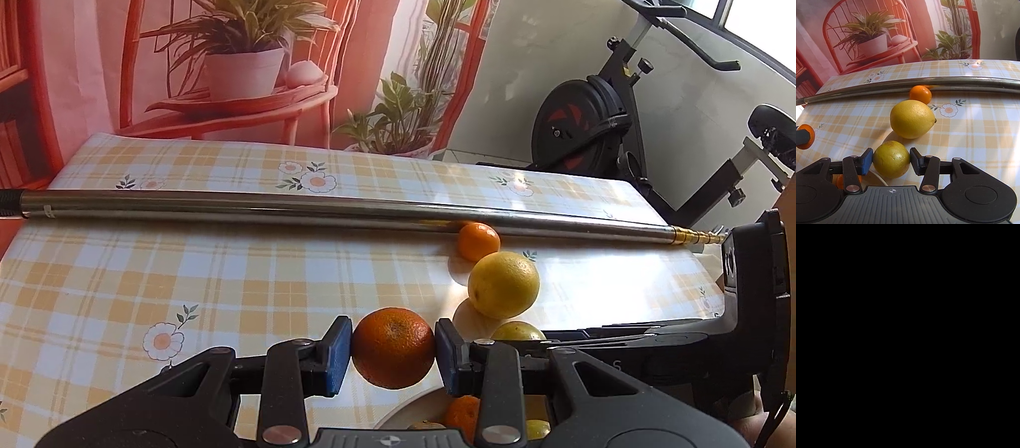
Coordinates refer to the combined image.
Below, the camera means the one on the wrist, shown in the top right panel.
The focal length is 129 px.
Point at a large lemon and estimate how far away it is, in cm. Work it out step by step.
Pixel: (911, 119)
Opposite edges: (896, 104), (925, 133)
Apparent size = sqrt((925 - 896)^2 + (133 - 104)^2) = 41 px
Actual size ≈ 5.6 cm
Depth = focal length * actual size / apparent size = 129 * 5.6 / 41 = 17.6 cm
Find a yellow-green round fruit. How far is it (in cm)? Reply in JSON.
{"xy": [891, 159], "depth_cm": 11.9}
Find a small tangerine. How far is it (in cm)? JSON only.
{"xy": [920, 94], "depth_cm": 21.1}
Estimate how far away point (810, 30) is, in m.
0.379
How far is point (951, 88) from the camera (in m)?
0.211
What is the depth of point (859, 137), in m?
0.234
